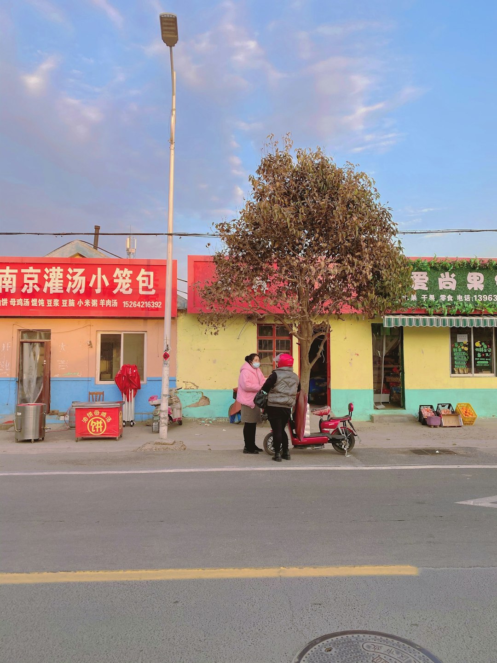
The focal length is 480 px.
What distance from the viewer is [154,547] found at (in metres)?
4.41

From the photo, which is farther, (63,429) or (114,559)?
(63,429)

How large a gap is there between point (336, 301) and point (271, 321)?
346 centimetres

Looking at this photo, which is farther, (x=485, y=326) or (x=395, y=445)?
(x=485, y=326)

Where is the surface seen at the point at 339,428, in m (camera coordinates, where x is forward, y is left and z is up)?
(8.91, -1.69, -1.80)

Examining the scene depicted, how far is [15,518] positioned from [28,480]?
1893mm

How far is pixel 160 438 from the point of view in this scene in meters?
10.2

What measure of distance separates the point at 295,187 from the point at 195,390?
6305 mm

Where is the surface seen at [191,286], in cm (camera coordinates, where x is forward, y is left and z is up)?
(1284, 152, 120)

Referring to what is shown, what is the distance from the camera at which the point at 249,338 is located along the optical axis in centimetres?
1355

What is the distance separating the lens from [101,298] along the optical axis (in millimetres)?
12953

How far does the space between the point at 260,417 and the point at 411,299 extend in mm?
6465

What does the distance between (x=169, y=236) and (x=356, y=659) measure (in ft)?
30.3

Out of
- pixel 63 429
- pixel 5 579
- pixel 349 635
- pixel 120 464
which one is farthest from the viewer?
pixel 63 429

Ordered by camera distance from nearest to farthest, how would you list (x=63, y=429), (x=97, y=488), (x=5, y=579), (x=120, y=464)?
(x=5, y=579) → (x=97, y=488) → (x=120, y=464) → (x=63, y=429)

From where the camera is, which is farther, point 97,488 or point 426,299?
point 426,299

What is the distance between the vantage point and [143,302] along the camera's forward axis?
13.0 meters

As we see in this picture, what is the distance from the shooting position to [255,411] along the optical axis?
8914mm

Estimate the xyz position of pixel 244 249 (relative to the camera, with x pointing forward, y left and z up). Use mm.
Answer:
(10156, 92, 1737)

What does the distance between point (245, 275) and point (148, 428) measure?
16.0ft

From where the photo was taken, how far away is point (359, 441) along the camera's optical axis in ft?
33.4

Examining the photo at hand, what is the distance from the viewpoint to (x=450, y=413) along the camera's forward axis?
41.7ft

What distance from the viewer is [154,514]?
5.34 m
